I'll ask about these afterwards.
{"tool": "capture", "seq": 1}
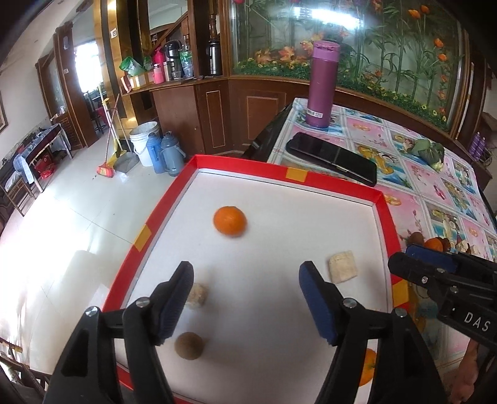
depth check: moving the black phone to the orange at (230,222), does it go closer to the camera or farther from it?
closer
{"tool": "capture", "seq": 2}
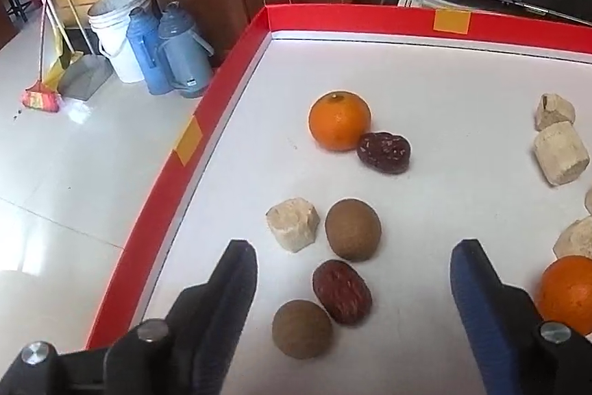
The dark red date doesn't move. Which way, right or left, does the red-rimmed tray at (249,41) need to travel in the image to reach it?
right
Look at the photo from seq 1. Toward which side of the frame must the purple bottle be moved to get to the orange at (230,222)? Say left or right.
left
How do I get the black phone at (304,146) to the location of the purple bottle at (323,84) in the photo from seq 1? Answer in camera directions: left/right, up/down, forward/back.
right 0.068 m, then up 0.166 m, then forward 0.017 m
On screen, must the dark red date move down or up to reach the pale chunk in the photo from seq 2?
up
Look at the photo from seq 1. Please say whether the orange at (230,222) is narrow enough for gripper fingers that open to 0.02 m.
no
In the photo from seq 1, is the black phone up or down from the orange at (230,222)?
up
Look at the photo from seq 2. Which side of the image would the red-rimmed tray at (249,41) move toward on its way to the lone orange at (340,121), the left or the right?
right
